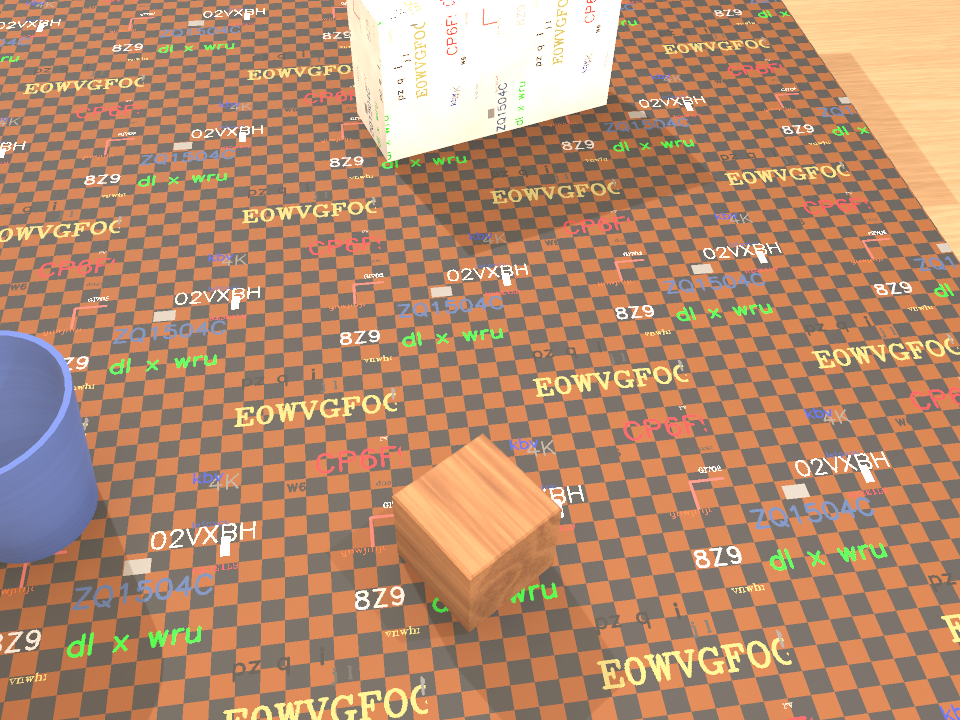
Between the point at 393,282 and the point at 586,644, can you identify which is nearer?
the point at 586,644

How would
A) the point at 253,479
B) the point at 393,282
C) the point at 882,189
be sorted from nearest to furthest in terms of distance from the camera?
the point at 253,479, the point at 393,282, the point at 882,189

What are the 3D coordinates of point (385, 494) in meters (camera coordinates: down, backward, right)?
(0.068, -0.465, -0.048)

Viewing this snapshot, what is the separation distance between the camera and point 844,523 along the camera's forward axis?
45.9 cm

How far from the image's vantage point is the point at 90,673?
0.404 meters

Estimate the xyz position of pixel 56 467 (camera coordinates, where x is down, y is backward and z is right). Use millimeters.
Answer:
(46, -399, -183)

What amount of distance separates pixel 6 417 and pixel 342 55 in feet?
1.315

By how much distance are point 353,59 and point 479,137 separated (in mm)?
102

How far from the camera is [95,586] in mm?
430

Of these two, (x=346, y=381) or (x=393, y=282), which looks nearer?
(x=346, y=381)

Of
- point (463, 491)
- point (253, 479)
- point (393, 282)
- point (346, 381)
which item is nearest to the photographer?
point (463, 491)

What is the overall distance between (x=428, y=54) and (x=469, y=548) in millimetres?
341

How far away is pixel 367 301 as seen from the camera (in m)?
0.552

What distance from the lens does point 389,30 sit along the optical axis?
0.564m

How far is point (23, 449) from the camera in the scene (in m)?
0.465

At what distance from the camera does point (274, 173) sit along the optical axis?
2.059ft

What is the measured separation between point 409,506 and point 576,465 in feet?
0.370

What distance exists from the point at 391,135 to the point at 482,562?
0.340 metres

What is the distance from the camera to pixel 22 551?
1.398 feet

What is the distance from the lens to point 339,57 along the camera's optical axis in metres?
0.721

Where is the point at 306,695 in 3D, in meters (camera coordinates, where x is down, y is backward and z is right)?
(0.145, -0.399, -0.075)

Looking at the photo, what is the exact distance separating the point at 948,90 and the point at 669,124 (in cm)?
177.5
